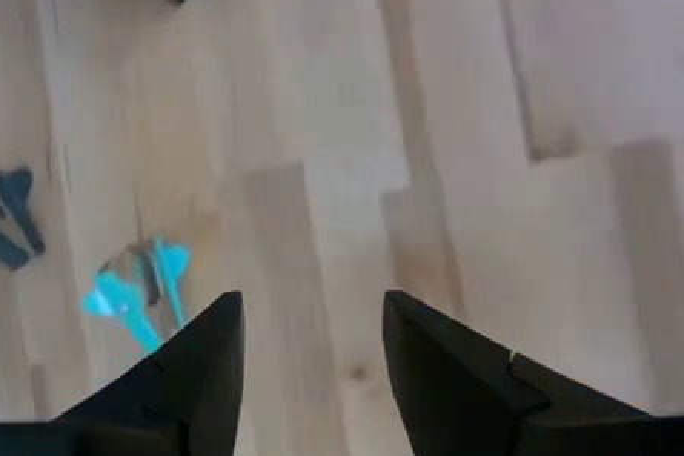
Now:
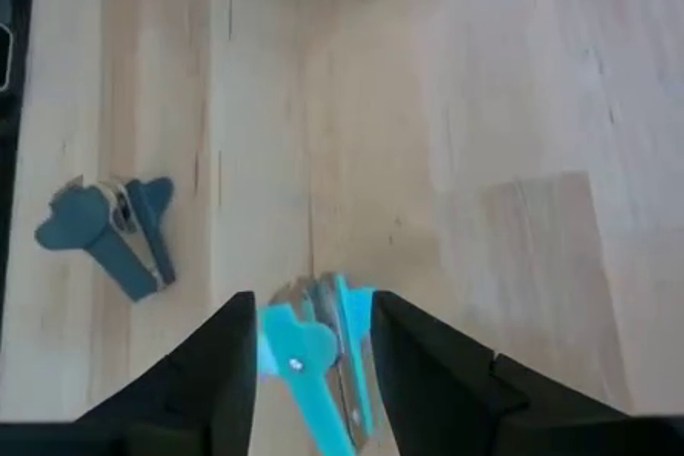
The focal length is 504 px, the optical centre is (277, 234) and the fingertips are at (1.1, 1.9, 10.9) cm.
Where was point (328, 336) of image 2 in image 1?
[146, 285]
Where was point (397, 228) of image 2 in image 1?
[192, 203]
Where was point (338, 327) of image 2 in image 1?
[158, 277]
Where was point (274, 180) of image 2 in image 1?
[108, 168]
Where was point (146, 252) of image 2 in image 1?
[17, 232]
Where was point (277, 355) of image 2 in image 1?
[110, 303]
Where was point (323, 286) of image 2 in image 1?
[147, 249]
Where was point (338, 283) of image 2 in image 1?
[157, 245]
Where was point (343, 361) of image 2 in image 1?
[162, 300]
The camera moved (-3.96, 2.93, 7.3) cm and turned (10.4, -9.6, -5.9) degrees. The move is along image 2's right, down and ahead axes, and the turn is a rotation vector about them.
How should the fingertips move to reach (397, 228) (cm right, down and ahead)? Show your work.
In image 1: (192, 203)
Lens distortion: small
With the camera's turn undone = (192, 203) rotated by (-10.4, 9.6, 5.9) degrees = (276, 290)
Disparity in x = 276 - 397 = -121 px
Pixels from centre = 276 - 277 = -1 px
Depth = (focal length * move right - pixels from centre * move ahead) / disparity = (504 * (-3.96) - (-1) * 7.3) / (-121) = (-1995.84 - (-7.3)) / (-121) = -1988.54 / (-121) = 16.4 cm
Right of the camera = (x - centre x) * depth / focal length = (397 - 277) * 16.4 / 504 = 3.9 cm
Down from the camera = (y - centre y) * depth / focal length = (228 - 234) * 16.4 / 504 = -0.2 cm
From the fingertips = (right, down, depth) - fingertips = (3.9, -0.2, 16.4) - (1.1, 1.9, 10.9) = (2.8, -2.1, 5.5) cm
Between the fingers? no
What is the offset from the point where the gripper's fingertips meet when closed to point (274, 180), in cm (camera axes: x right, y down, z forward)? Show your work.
In image 1: (108, 168)
Lens distortion: small
With the camera's turn undone = (108, 168) rotated by (-10.4, 9.6, 5.9) degrees = (202, 249)
Disparity in x = 202 - 274 = -72 px
Pixels from centre = 202 - 277 = -75 px
Depth = (focal length * move right - pixels from centre * move ahead) / disparity = (504 * (-3.96) - (-75) * 7.3) / (-72) = (-1995.84 - (-547.5)) / (-72) = -1448.34 / (-72) = 20.1 cm
Right of the camera = (x - centre x) * depth / focal length = (274 - 277) * 20.1 / 504 = -0.1 cm
Down from the camera = (y - centre y) * depth / focal length = (180 - 234) * 20.1 / 504 = -2.2 cm
From the fingertips = (right, down, depth) - fingertips = (-0.1, -2.2, 20.1) - (1.1, 1.9, 10.9) = (-1.2, -4.1, 9.2) cm
Between the fingers? no
